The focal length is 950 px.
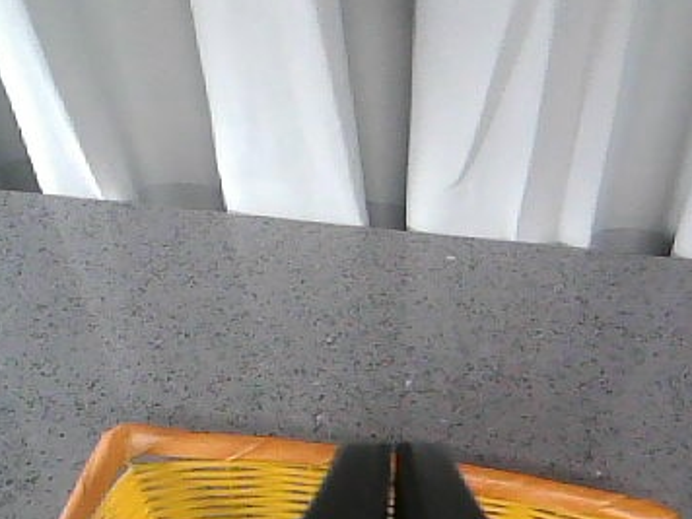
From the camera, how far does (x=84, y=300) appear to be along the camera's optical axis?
2.074ft

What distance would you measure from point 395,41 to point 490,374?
0.683 feet

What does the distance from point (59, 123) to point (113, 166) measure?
57 millimetres

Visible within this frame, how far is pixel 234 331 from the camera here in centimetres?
61.1

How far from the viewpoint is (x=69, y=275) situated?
0.646 metres

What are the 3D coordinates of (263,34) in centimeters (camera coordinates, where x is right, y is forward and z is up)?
(-4.7, 55.3, 12.9)

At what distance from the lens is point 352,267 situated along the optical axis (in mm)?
642

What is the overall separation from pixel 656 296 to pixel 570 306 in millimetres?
57

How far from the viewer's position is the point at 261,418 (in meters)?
0.567

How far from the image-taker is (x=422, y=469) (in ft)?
0.337

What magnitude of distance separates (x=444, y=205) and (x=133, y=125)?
0.726ft

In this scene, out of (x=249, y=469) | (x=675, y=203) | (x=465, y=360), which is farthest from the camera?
(x=675, y=203)

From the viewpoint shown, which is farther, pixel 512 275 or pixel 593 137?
pixel 512 275

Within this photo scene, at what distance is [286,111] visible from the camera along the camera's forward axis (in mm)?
595

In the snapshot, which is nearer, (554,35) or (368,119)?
(554,35)

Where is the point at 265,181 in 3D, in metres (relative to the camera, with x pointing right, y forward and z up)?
(-0.055, 0.654, 0.053)

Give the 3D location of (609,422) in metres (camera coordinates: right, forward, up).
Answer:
(0.155, 0.557, -0.096)

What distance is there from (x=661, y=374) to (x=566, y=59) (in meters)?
0.201

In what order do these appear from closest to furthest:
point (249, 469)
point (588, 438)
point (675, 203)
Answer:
point (249, 469)
point (588, 438)
point (675, 203)

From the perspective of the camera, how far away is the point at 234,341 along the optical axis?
605mm

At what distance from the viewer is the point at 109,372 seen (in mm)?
593

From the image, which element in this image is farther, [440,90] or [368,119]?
[368,119]

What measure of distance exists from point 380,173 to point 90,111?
0.194 meters
